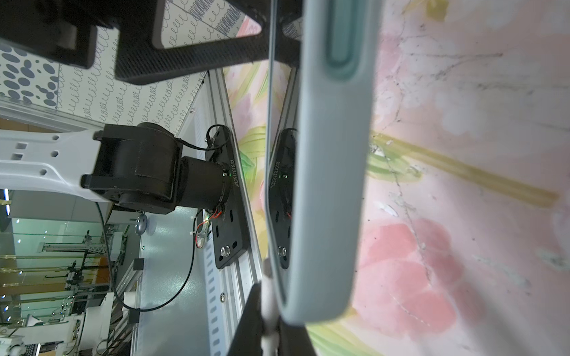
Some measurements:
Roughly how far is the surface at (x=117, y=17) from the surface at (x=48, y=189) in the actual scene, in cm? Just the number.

23.2

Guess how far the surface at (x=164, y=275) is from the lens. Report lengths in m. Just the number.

0.465

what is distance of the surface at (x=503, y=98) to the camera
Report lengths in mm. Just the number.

120

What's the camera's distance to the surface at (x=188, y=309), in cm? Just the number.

35.2

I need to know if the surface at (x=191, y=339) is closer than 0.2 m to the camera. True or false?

false

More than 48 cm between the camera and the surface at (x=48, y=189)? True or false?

false

